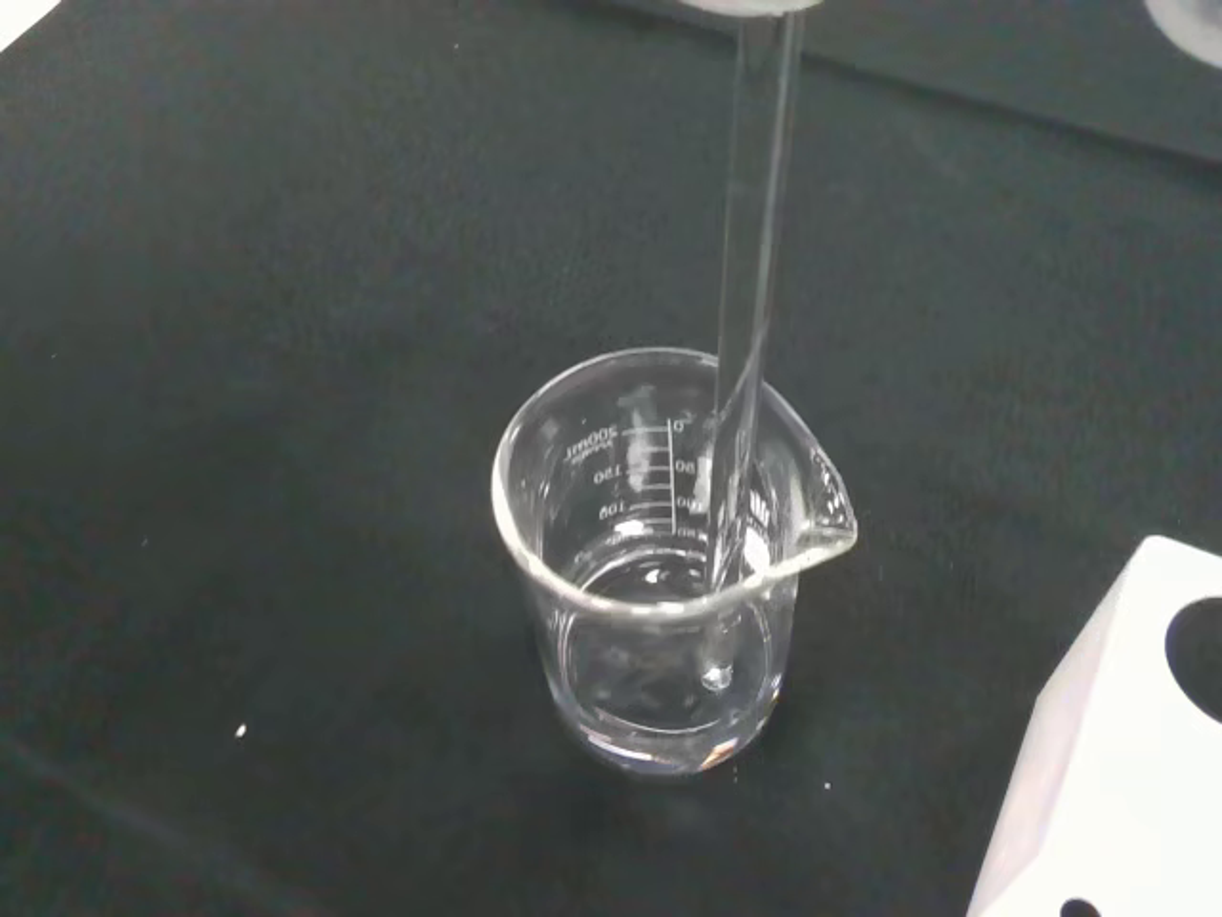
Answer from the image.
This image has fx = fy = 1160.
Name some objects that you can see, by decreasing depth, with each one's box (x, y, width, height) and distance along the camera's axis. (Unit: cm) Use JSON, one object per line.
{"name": "clear glass beaker", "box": [493, 348, 364, 428], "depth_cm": 29.1}
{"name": "white box with holes", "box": [968, 537, 254, 380], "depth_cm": 21.5}

